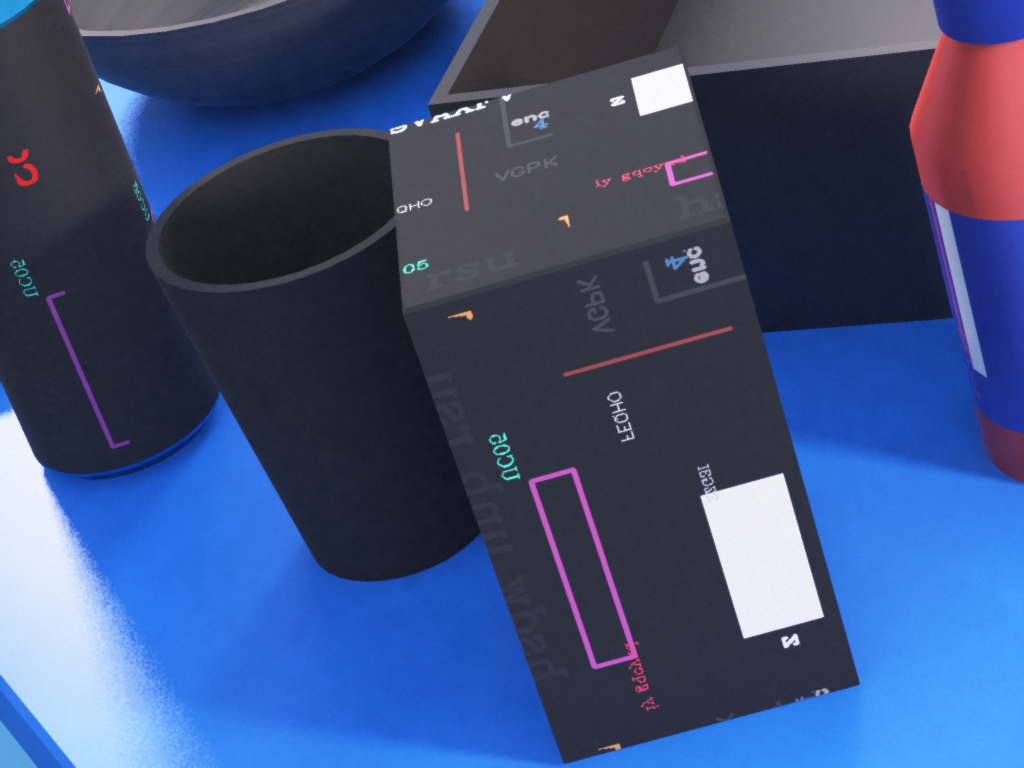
Estimate the camera's range to the box at pixel (x=614, y=406). Answer in cm. Just the number. 57.4
Compute the norm of the vector from pixel (x=78, y=190) to the box at pixel (x=614, y=406). Answer in cm. Just the number. 20.2
Quick check: how far is pixel (x=459, y=57) from pixel (x=0, y=417)? Answer in cm. Just the number. 17.1
Determine whether the cup at pixel (x=318, y=347) is located at a distance greater than 31 cm from the camera. True or false? true
